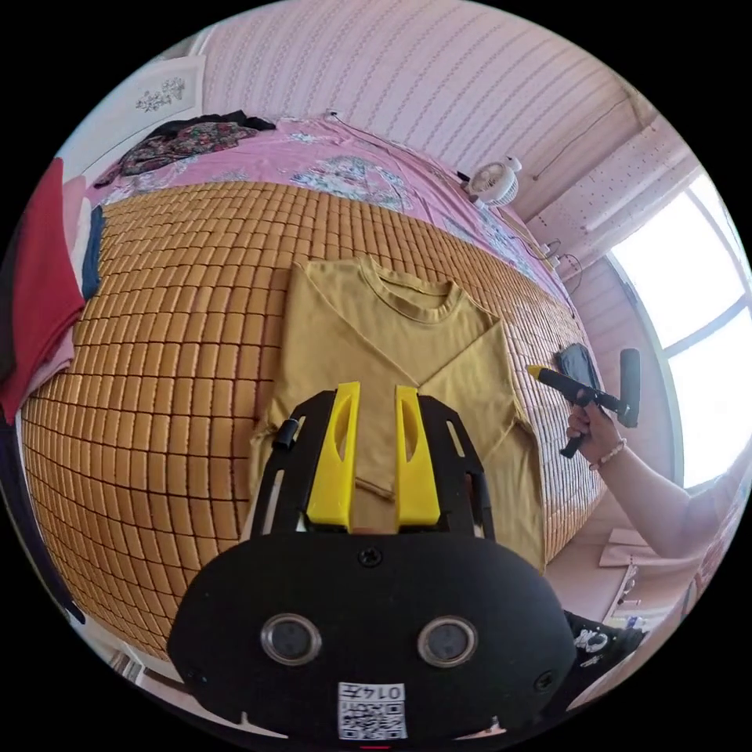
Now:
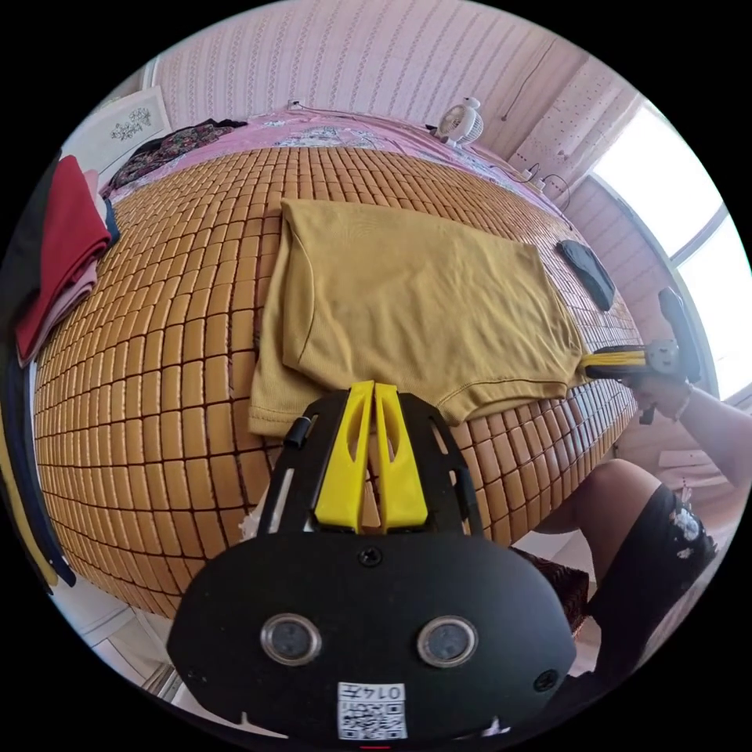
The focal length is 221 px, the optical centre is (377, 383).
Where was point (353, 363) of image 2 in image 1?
hidden
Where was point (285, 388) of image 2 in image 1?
hidden
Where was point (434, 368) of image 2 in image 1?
hidden
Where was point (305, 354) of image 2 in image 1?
hidden
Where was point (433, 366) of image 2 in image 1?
hidden
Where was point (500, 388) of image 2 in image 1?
hidden
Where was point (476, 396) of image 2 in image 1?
hidden
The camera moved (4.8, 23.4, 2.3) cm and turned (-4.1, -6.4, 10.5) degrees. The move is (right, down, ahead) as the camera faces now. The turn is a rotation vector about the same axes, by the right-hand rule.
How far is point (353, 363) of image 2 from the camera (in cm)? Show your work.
Same point in image 1: hidden, so can't triangulate
Depth ≈ 23.9 cm
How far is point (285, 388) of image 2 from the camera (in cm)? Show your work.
Same point in image 1: hidden, so can't triangulate
Depth ≈ 20.8 cm
